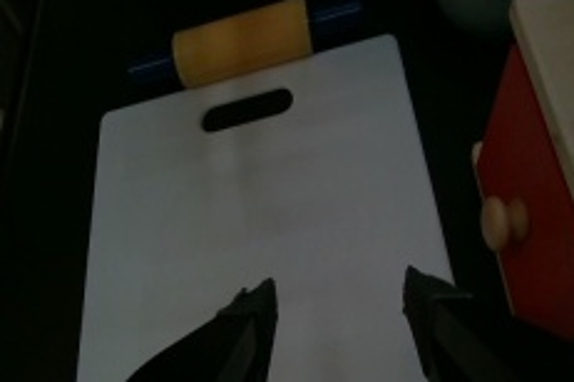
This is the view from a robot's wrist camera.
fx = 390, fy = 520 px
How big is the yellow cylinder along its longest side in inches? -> around 4.3 inches
